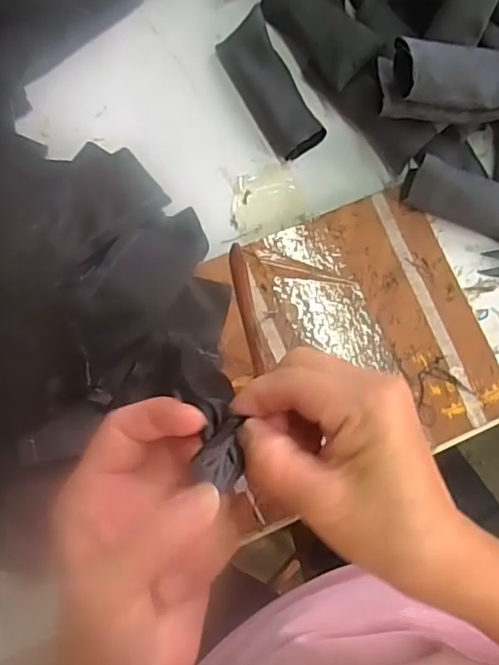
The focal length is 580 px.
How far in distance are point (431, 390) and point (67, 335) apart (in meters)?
0.237

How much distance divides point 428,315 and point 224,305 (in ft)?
0.463

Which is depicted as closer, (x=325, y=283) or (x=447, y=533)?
(x=447, y=533)

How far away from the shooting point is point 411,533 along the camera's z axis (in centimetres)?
21.3

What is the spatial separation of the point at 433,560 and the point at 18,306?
0.919 feet

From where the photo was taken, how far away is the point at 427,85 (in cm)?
35.4

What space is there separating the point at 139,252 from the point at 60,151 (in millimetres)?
112

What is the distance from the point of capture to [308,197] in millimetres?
425

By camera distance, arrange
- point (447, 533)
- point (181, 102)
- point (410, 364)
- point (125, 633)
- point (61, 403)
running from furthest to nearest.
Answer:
1. point (181, 102)
2. point (410, 364)
3. point (61, 403)
4. point (447, 533)
5. point (125, 633)

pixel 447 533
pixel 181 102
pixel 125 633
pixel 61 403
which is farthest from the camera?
pixel 181 102

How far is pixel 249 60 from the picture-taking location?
42.5 centimetres

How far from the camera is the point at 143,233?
389 mm

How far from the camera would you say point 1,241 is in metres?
0.384

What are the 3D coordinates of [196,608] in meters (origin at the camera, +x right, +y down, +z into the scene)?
(-0.022, 0.115, 0.239)

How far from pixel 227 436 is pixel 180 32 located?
0.350 meters

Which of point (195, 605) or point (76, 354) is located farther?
point (76, 354)

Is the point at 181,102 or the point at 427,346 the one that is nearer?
the point at 427,346

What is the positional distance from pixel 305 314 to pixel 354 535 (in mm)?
198

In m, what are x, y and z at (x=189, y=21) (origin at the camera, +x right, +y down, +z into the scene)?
(-0.045, -0.238, 0.458)

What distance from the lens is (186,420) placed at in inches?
9.19

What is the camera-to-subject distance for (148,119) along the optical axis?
1.446 ft

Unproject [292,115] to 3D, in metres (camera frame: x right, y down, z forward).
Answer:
(0.031, -0.151, 0.412)

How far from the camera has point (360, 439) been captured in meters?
0.215
